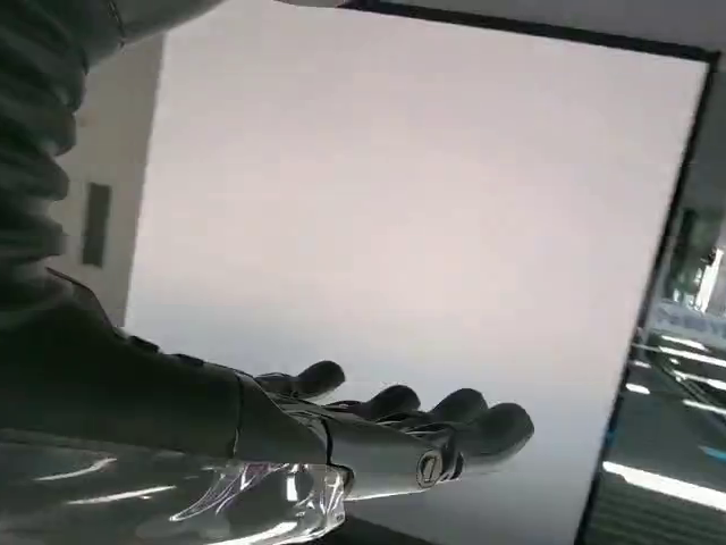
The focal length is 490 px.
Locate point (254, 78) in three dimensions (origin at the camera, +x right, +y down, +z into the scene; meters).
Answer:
(-0.586, -1.056, 2.729)

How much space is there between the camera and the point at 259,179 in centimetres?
285.1

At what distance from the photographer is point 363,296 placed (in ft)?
9.370

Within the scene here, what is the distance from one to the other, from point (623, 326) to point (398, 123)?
1.648 metres

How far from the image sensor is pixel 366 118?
2.635 metres

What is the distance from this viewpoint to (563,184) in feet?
8.193

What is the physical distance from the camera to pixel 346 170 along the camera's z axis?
2.724 metres

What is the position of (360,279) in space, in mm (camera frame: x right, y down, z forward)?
(-12, 43, 2839)

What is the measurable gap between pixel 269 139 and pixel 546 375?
2055 mm

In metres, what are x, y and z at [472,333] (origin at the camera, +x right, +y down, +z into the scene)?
(0.628, 0.347, 2.768)

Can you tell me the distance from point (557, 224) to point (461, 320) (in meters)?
0.747

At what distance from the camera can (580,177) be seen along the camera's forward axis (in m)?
2.471

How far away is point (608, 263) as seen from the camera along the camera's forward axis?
253.9cm

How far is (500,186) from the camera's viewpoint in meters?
2.568

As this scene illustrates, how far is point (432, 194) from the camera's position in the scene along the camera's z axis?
8.697 ft

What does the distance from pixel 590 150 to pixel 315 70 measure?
1494 mm

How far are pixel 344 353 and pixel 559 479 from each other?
1.497 meters

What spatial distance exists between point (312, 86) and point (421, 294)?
4.195 feet
